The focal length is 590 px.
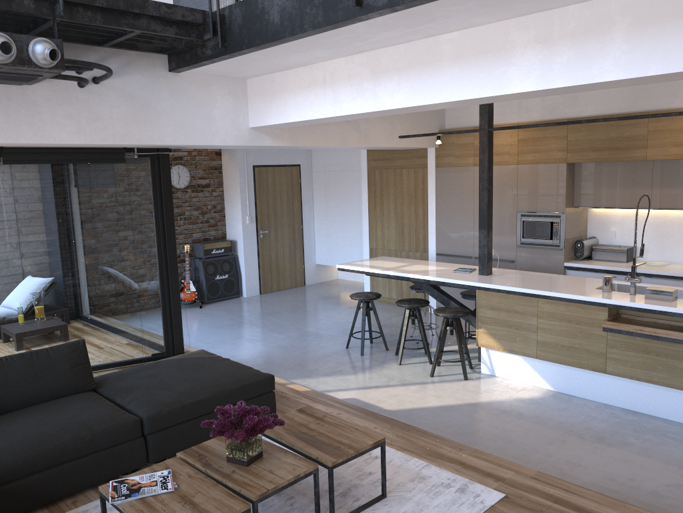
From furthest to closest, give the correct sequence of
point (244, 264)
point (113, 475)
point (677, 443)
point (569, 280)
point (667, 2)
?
point (244, 264)
point (569, 280)
point (677, 443)
point (113, 475)
point (667, 2)

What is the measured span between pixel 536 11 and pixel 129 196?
3.87 m

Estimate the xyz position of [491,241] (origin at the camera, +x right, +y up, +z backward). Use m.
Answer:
(1.49, 0.24, -5.88)

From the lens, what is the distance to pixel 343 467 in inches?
141

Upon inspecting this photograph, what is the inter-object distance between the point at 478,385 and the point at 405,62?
2922mm

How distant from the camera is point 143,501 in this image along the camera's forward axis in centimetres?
262

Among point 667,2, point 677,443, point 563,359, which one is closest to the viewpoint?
point 667,2

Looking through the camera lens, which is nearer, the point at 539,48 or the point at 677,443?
the point at 539,48

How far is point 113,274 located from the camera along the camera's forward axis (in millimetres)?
5595

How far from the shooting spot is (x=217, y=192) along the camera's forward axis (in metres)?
9.64

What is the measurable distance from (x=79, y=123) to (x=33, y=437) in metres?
2.46

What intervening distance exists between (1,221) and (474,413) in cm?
433

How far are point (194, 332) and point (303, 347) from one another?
1.66 m

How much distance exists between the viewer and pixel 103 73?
4678 millimetres

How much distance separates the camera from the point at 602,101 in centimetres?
637

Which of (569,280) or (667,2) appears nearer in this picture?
(667,2)

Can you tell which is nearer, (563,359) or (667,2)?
(667,2)

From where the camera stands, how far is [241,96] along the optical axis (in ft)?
18.3

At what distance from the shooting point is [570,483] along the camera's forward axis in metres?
3.52

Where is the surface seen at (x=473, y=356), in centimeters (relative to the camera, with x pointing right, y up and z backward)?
(140, -96, -627)

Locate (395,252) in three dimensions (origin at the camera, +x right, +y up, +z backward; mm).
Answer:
(787, 195, -8564)

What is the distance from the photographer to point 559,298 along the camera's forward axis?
5.00m

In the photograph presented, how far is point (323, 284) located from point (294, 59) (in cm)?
615
